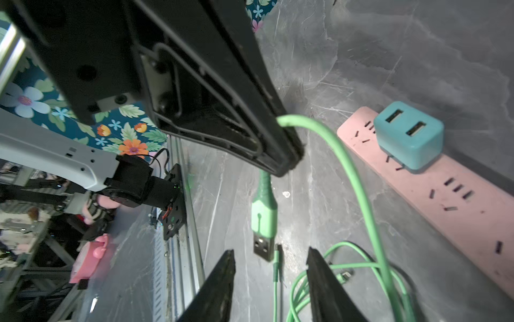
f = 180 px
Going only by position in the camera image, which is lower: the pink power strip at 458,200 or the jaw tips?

the jaw tips

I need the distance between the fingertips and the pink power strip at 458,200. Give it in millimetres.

146 millimeters

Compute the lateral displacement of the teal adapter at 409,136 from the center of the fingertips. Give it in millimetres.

100 millimeters right

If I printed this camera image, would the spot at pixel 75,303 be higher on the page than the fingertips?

no

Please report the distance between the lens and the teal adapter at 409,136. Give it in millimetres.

127 millimeters

